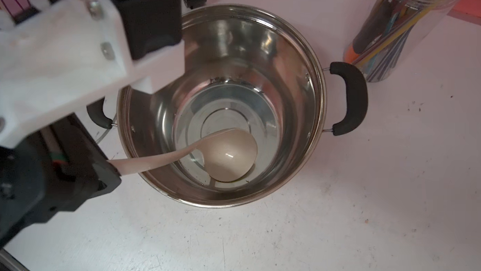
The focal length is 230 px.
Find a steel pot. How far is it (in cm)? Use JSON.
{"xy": [251, 85], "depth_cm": 40.9}
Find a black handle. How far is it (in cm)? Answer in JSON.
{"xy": [348, 71], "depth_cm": 27.2}
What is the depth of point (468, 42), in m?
0.398
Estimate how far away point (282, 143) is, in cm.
37.7
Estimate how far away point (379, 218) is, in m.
0.348
